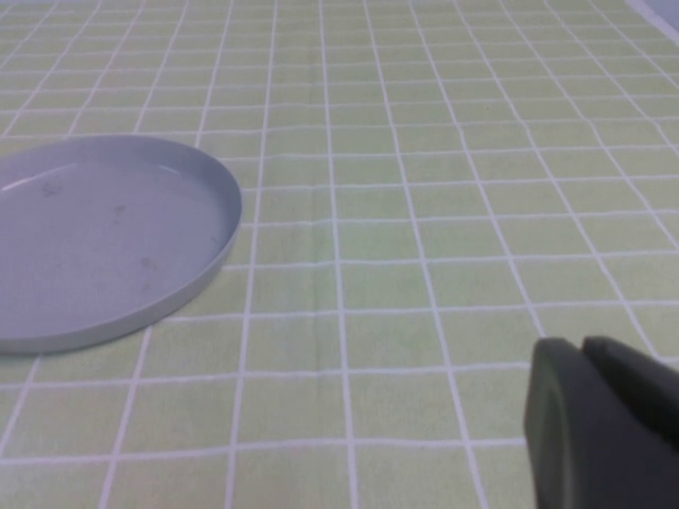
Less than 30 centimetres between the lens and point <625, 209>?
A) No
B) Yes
A) No
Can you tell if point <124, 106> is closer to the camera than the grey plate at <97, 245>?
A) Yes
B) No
B) No
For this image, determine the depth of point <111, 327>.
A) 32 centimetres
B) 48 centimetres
A) 32 centimetres
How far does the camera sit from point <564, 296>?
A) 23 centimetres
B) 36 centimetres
B) 36 centimetres
